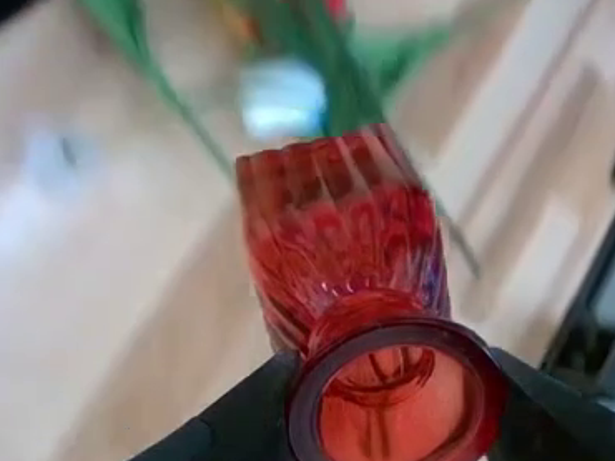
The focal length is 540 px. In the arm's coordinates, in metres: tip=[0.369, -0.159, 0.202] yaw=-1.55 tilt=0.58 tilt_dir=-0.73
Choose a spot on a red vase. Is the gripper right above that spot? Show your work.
Red vase: pixel (396, 401)
Spot straight below the gripper: (395, 375)
Offset right in the picture: about -0.004 m
Offset up in the picture: about -0.004 m
Picture right, in the arm's axes = (cos(yaw), sin(yaw)) = (cos(-1.55), sin(-1.55)) = (0.021, -1.000)
Picture up, in the arm's axes = (-sin(yaw), cos(yaw)) = (1.000, 0.021)
Move = offset right * picture right + offset up * picture up = -0.004 * (0.021, -1.000) + (-0.004) * (1.000, 0.021) = (-0.004, 0.004) m
Target = tip + move = (0.369, -0.159) + (-0.004, 0.004) = (0.365, -0.155) m
Distance to move = sqrt((-0.004)^2 + 0.004^2) = 0.006 m
Lined up (within 0.02 m)? 0.006 < 0.02, so yes
